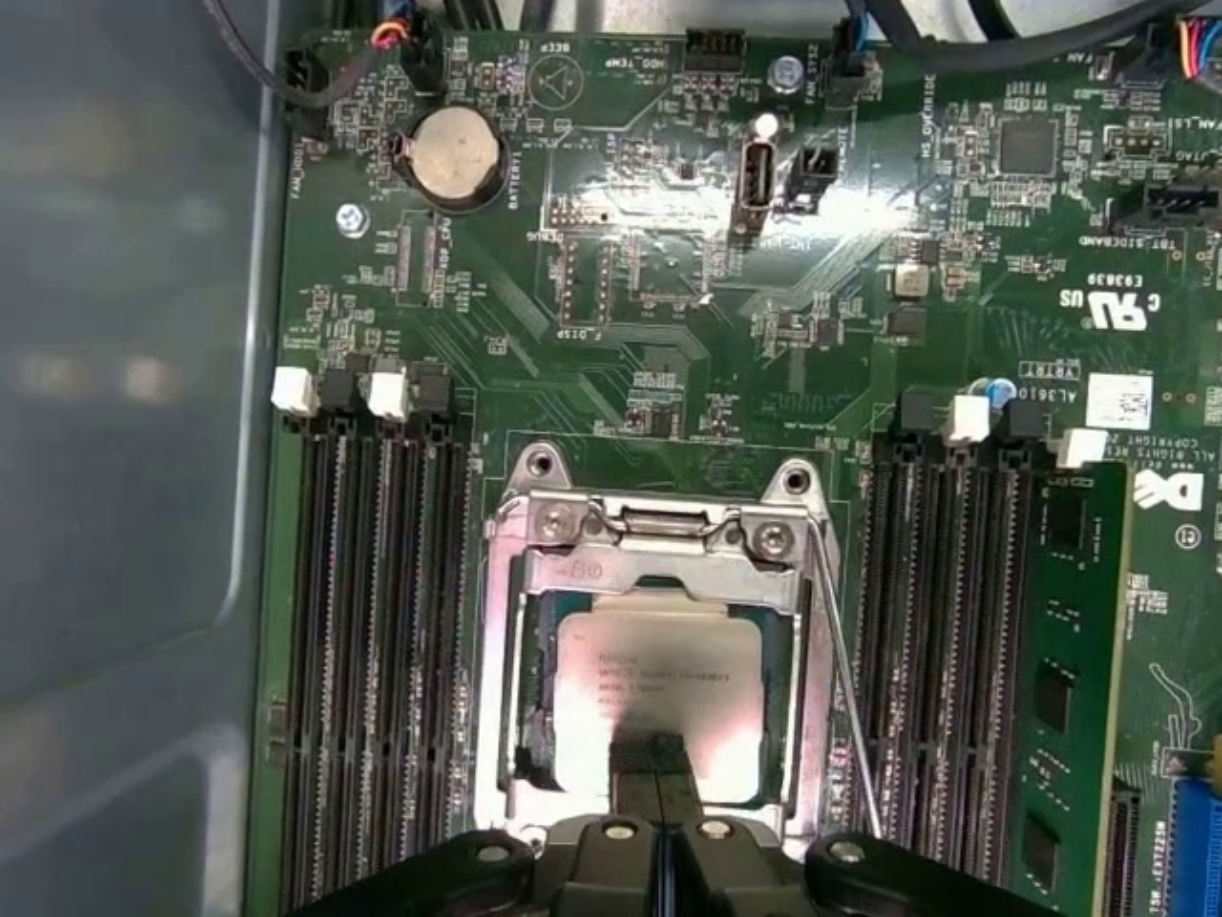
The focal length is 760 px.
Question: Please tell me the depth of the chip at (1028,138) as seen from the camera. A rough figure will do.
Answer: 16 cm.

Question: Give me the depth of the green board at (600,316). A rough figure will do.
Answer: 17 cm.

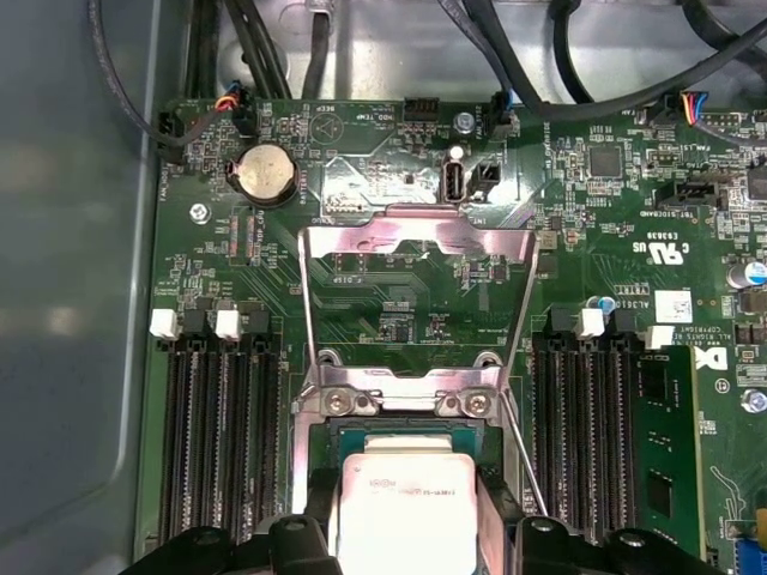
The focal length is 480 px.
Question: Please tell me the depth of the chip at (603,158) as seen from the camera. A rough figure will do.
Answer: 17 cm.

